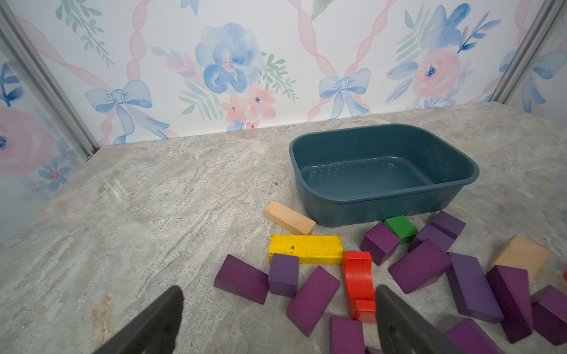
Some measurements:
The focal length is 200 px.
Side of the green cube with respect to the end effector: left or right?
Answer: right
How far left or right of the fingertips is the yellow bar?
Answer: 3.1 centimetres to the right
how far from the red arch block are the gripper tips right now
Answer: around 15.3 centimetres
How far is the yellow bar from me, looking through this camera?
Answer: around 24.2 centimetres
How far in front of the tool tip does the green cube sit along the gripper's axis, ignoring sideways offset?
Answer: around 13.9 centimetres
